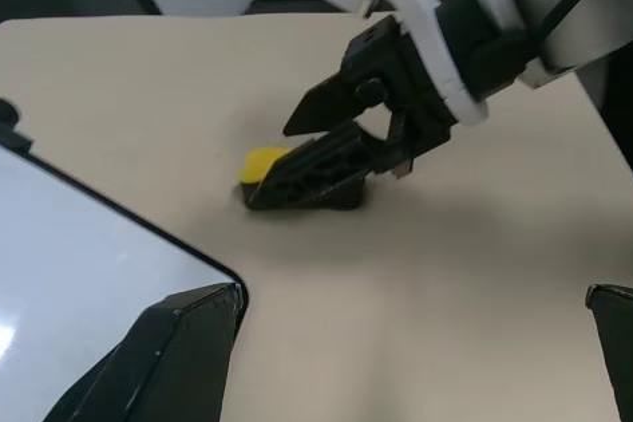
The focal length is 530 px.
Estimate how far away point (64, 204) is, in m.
0.21
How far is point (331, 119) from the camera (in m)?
0.28
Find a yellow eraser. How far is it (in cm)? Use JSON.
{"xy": [258, 161], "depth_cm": 29.5}
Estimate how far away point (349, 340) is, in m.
0.22
